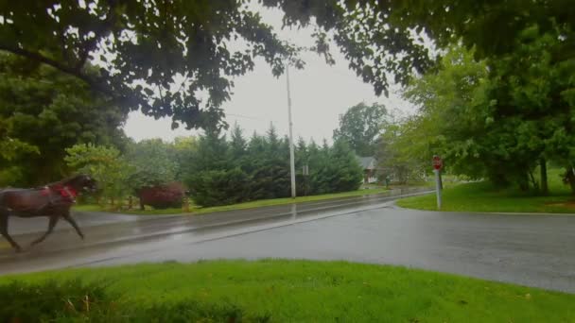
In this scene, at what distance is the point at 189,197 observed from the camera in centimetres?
2323

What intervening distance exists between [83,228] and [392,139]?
55.4ft

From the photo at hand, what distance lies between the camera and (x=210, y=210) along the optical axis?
62.6 ft

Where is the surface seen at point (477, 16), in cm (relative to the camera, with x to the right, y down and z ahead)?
(144, -110, 254)

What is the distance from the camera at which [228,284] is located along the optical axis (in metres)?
4.66

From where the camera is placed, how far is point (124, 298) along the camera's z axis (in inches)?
136

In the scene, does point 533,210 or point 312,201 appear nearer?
point 533,210

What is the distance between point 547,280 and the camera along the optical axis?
16.8 ft

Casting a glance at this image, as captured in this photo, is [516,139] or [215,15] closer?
[215,15]

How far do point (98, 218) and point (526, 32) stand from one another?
17.1 m

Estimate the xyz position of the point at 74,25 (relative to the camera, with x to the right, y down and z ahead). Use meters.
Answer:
(-2.45, -1.56, 3.84)

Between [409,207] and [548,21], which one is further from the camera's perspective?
[409,207]

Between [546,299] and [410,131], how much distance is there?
593 inches

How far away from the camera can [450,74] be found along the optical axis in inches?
597

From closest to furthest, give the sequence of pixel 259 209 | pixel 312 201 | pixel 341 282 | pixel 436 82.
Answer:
pixel 341 282 < pixel 436 82 < pixel 259 209 < pixel 312 201

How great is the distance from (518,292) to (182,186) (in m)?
19.0

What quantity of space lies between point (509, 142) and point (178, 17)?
14427mm

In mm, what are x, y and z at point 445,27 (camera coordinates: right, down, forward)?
(1657, -1400, 3500)

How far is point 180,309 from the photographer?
279 centimetres

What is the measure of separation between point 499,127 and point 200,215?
14.0 m

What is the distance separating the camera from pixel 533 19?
7.23 ft

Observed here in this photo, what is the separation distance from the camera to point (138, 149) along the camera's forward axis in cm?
2009

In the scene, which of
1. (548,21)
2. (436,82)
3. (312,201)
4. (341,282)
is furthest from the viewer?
(312,201)
